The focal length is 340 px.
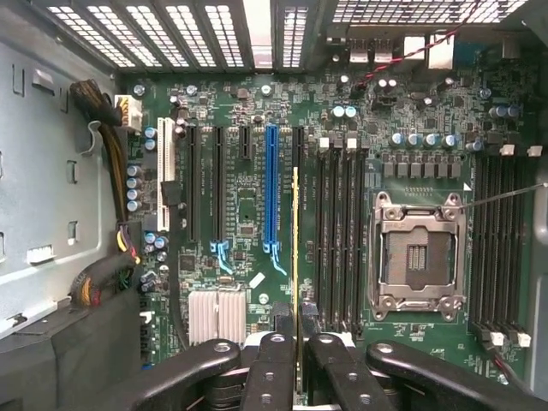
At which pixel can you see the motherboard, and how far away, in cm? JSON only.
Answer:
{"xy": [248, 214], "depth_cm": 26.9}

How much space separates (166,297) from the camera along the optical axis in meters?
0.274

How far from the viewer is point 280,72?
0.862ft

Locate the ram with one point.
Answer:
(295, 257)

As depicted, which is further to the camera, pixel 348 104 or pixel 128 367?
pixel 348 104

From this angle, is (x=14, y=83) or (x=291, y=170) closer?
(x=14, y=83)

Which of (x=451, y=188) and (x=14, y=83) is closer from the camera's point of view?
(x=14, y=83)

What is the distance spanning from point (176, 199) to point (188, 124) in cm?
6.1

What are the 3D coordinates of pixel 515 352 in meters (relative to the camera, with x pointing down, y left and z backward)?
(0.116, -0.197, -0.271)

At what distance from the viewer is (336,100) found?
263mm

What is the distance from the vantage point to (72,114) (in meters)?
0.210

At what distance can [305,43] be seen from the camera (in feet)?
0.694

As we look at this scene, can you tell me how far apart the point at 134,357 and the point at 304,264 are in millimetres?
143

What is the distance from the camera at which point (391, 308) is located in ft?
0.869

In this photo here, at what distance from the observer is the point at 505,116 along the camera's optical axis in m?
0.259

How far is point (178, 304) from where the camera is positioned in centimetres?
27.1

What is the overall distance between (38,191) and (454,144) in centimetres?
28.4

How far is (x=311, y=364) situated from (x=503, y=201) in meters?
0.235

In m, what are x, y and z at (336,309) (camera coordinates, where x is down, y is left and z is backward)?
(0.080, -0.051, -0.268)
